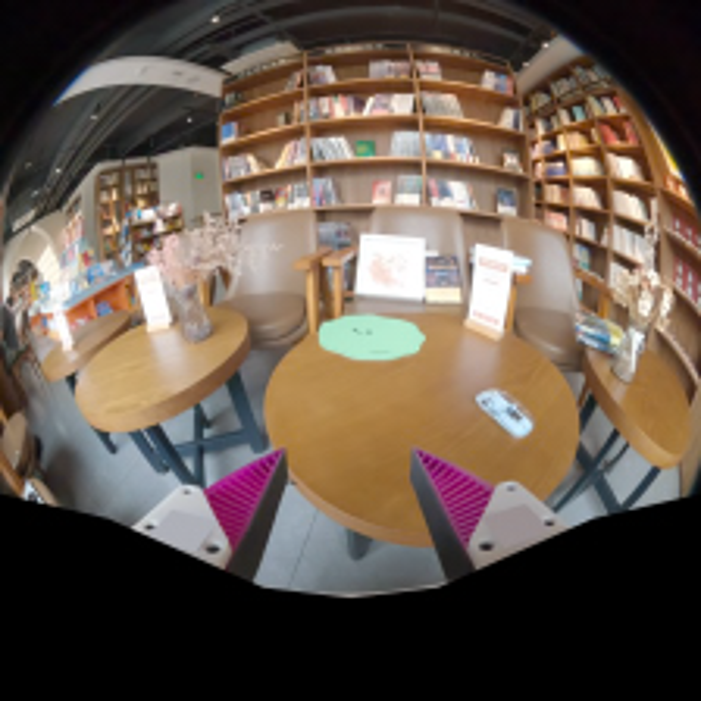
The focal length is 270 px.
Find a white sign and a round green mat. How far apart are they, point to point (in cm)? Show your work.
White sign: at (392, 270), depth: about 116.5 cm
Round green mat: at (370, 336), depth: about 64.2 cm
Gap across the image: about 34.5 cm
Depth gap = 116.5 - 64.2 = 52.3 cm
Total distance = sqrt(gap across the image^2 + depth gap^2) = sqrt(34.5^2 + 52.3^2) = 62.7 cm
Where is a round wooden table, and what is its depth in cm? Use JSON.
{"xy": [377, 424], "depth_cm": 39.8}
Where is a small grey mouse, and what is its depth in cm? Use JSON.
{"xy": [505, 411], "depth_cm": 37.8}
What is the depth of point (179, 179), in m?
4.436
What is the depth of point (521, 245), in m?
1.043
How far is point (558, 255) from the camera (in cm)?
100.9
